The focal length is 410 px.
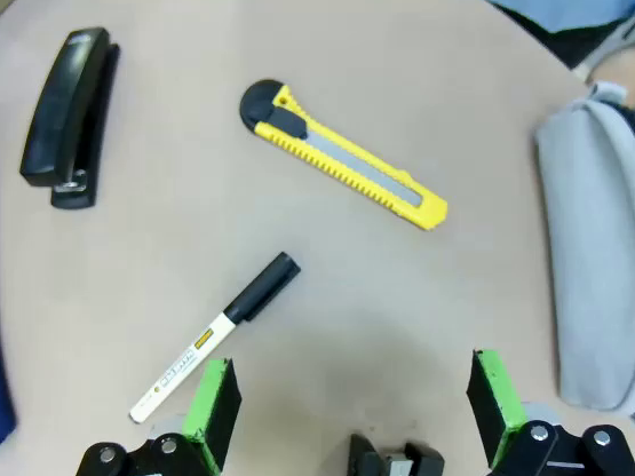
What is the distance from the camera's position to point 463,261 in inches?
10.08

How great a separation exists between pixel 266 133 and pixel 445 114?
0.123m

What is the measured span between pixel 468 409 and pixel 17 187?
34.0cm

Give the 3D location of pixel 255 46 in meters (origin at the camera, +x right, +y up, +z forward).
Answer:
(-0.043, 0.132, 0.265)

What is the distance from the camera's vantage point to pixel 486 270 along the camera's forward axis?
25.7 cm

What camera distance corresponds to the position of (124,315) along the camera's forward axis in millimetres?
233

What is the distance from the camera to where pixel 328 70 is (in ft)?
0.876

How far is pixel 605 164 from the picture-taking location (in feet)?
0.679

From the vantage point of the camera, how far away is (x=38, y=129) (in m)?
0.195

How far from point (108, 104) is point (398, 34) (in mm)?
209

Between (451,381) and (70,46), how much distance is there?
32.5 centimetres

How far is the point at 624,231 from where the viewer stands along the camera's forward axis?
0.198 meters

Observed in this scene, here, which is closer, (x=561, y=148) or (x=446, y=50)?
(x=561, y=148)

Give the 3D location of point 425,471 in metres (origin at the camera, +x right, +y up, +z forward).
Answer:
(0.062, -0.134, 0.209)

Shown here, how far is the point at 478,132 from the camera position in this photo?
271mm

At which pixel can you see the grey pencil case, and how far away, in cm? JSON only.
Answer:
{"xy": [603, 263], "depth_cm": 21.1}

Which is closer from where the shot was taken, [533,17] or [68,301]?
[68,301]
